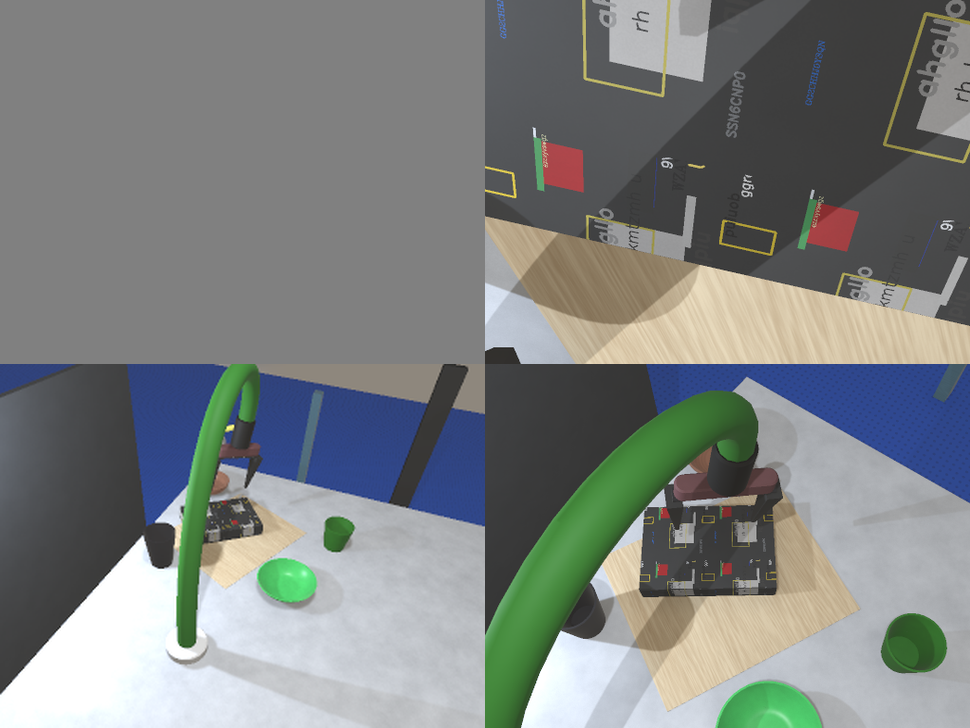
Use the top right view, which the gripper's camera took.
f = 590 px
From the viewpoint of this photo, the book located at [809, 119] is 19.6 centimeters away.
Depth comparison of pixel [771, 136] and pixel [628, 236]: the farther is pixel [628, 236].
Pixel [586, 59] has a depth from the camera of 20.2 centimeters.
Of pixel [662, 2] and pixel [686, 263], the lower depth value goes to pixel [662, 2].
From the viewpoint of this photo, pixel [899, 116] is 18.8 centimeters away.
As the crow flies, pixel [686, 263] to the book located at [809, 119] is 12.2 centimeters.
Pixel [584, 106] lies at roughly 21.2 centimeters from the camera.
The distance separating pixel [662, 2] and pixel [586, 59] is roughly 3.5 centimeters.
